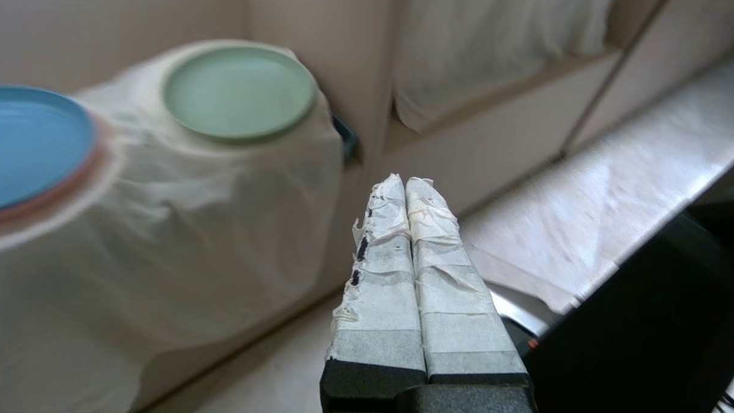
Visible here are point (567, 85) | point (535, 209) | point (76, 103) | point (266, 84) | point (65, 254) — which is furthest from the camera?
point (535, 209)

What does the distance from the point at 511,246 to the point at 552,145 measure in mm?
335

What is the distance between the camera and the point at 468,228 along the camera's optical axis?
1.090 metres

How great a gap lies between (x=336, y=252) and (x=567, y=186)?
2.873 feet

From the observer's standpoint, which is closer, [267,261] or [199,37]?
[267,261]

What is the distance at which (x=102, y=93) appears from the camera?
509 mm

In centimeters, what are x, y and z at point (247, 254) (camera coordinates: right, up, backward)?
(-15.6, -6.3, -51.9)

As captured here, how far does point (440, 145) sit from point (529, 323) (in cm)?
33.6

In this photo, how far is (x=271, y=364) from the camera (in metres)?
0.790

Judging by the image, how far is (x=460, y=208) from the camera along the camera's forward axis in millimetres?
1000

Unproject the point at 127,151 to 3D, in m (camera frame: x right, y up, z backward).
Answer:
(-0.271, 0.062, -0.448)

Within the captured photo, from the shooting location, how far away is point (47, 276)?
37.3 cm

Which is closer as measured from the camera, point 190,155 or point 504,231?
point 190,155

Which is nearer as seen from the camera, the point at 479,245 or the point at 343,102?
the point at 343,102

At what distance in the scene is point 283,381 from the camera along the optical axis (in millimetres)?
774

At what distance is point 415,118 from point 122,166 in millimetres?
439

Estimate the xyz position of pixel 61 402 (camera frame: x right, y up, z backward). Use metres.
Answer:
(-0.316, -0.203, -0.404)

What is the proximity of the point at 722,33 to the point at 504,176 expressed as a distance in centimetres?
128.6

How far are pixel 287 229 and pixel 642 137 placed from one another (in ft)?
4.833

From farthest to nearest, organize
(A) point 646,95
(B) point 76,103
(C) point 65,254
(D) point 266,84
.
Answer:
(A) point 646,95 → (D) point 266,84 → (B) point 76,103 → (C) point 65,254

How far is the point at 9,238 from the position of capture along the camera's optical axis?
357 mm

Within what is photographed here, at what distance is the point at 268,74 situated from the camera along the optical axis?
57.6 cm

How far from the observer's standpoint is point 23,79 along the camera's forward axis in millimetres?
559
